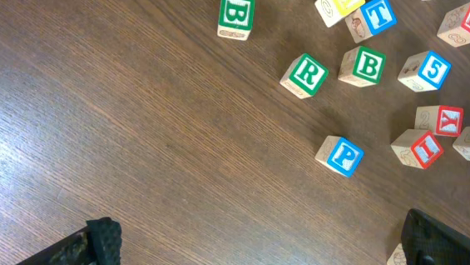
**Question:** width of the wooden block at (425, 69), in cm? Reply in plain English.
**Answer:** The wooden block at (425, 69) measures 4.2 cm across.

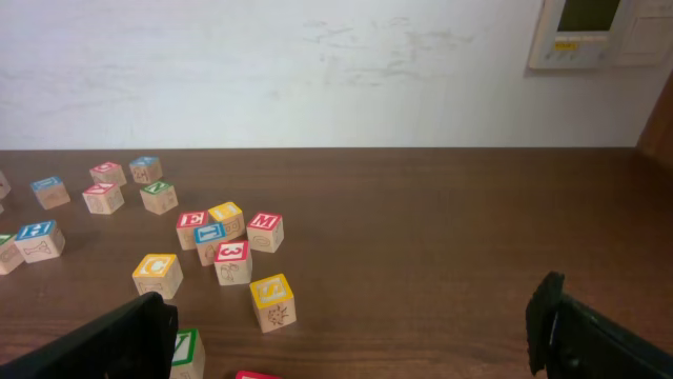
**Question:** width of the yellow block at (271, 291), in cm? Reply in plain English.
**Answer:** The yellow block at (271, 291) measures 3.0 cm across.

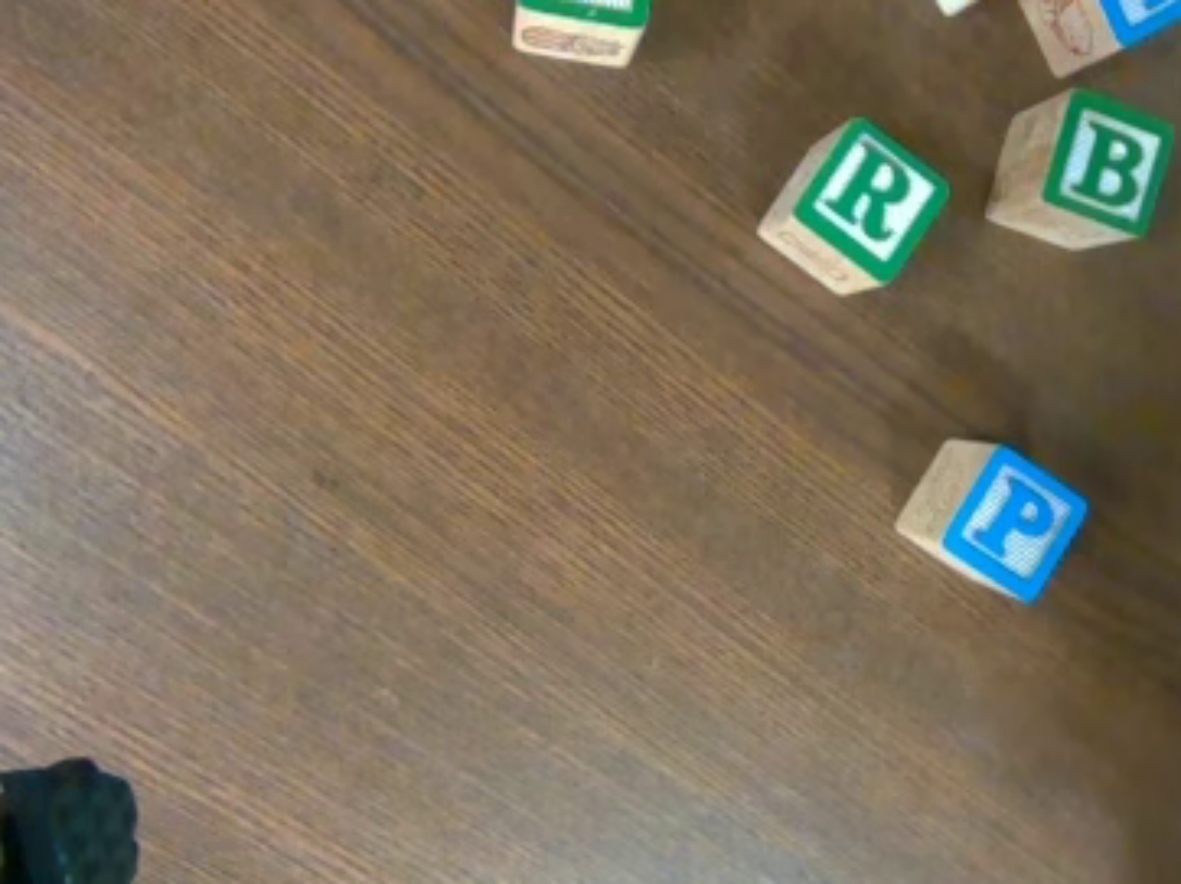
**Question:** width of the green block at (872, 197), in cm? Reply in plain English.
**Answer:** The green block at (872, 197) measures 3.0 cm across.

